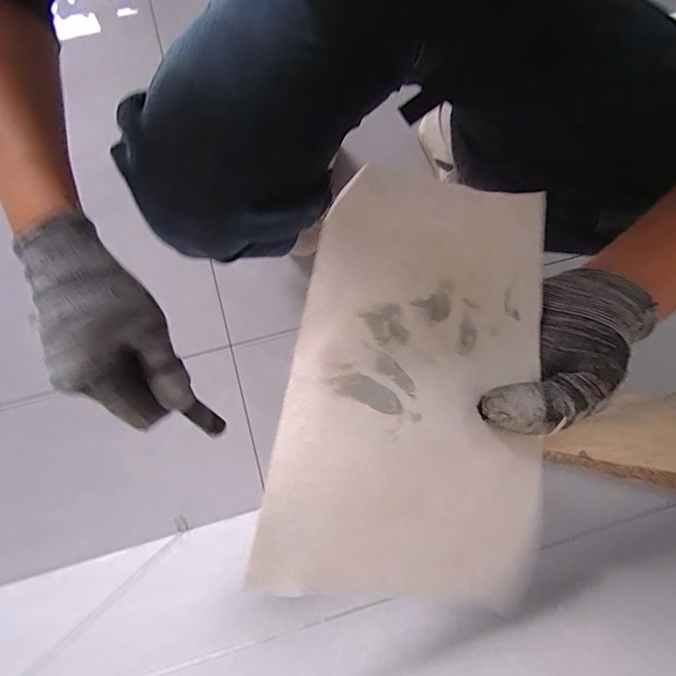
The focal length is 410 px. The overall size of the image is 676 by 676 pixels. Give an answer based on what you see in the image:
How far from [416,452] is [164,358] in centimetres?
16.6

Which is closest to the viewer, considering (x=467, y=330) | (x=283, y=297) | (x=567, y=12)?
(x=467, y=330)

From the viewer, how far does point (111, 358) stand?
9.46 inches

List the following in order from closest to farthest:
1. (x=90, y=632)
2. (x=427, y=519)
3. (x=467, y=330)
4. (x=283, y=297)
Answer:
(x=427, y=519)
(x=467, y=330)
(x=90, y=632)
(x=283, y=297)

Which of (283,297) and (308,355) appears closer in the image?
(308,355)

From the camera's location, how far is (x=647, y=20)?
1.244 ft

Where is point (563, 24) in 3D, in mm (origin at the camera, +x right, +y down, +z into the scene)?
(233, -324, 424)

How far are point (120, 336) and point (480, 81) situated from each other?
19.71 inches

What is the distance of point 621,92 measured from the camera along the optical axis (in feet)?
1.361

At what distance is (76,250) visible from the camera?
0.780 feet

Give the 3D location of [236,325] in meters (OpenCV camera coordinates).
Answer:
(-0.169, -0.020, 0.681)

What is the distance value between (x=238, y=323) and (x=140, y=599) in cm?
40.0

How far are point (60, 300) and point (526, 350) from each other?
258 millimetres

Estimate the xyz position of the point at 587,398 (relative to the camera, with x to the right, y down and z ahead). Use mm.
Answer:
(113, 27, 186)

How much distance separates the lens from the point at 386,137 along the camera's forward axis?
0.723m

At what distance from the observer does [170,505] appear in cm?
64.5

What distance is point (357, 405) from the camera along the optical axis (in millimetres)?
188

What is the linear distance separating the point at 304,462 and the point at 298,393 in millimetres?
30

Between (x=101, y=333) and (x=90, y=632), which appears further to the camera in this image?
(x=90, y=632)

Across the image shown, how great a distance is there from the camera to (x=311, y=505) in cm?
17.0

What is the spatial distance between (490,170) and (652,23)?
0.700 ft

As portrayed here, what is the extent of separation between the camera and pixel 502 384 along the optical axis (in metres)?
0.205

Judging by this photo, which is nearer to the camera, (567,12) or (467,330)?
(467,330)
